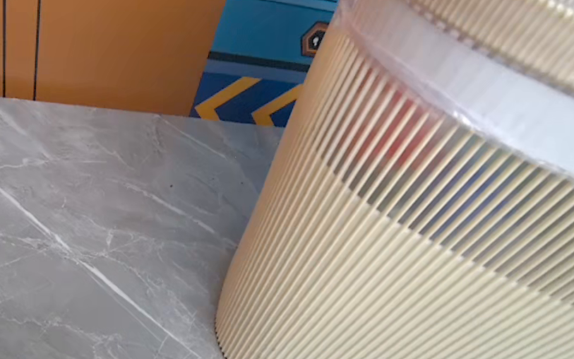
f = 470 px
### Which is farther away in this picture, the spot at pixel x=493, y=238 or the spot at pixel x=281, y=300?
the spot at pixel x=281, y=300

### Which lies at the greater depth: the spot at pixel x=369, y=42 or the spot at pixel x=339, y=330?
the spot at pixel x=339, y=330

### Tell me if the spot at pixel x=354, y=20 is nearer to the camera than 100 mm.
no

